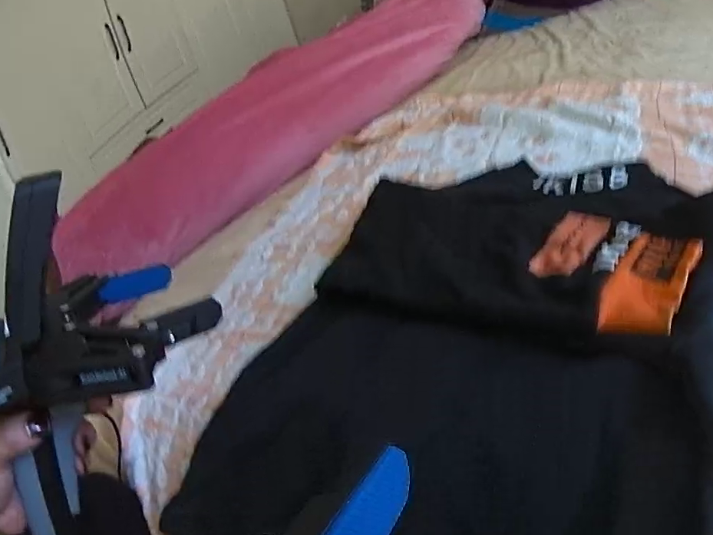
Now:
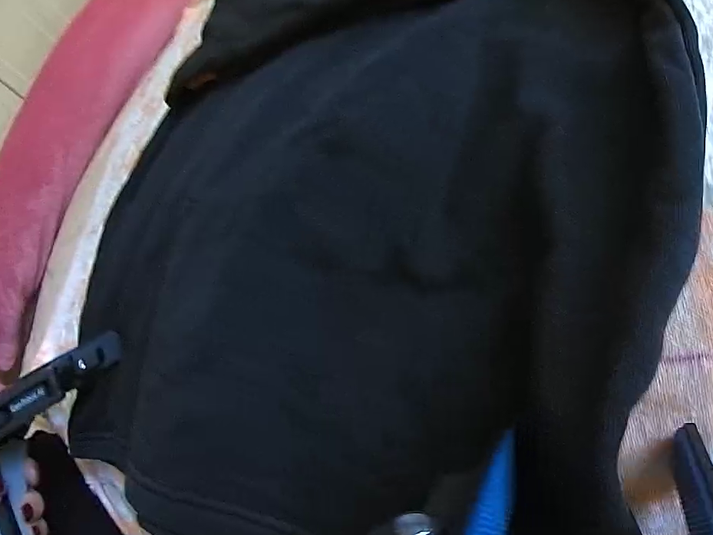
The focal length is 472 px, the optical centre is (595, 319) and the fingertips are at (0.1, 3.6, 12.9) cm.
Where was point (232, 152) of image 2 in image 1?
[394, 411]
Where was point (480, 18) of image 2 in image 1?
[599, 399]
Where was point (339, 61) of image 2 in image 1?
[487, 375]
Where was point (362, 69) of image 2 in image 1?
[507, 400]
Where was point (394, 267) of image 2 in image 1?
out of view
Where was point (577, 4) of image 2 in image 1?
[663, 411]
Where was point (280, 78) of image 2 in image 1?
[435, 359]
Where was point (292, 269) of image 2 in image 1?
out of view
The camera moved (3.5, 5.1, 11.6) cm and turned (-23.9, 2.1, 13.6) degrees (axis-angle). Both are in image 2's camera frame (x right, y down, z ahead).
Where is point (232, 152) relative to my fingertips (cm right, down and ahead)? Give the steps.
Match in image 1: (394, 411)
Lens distortion: too large to triangulate
Estimated depth: about 16.5 cm
Right of the camera: about -17.3 cm
Down from the camera: about -8.0 cm
From the fingertips = (right, down, depth) - fingertips = (-17.3, -8.0, 16.5) - (0.1, 3.6, 12.9) = (-17.4, -11.6, 3.6) cm
If I closed now, would that point be between the fingertips? no
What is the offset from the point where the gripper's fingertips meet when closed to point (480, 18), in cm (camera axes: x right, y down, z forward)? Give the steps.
Match in image 1: (599, 399)
Lens distortion: too large to triangulate
Estimated depth: about 15.5 cm
Right of the camera: about -4.6 cm
Down from the camera: about -11.9 cm
From the fingertips = (right, down, depth) - fingertips = (-4.6, -11.9, 15.5) - (0.1, 3.6, 12.9) = (-4.7, -15.5, 2.6) cm
If I closed now, would that point be between the fingertips? no
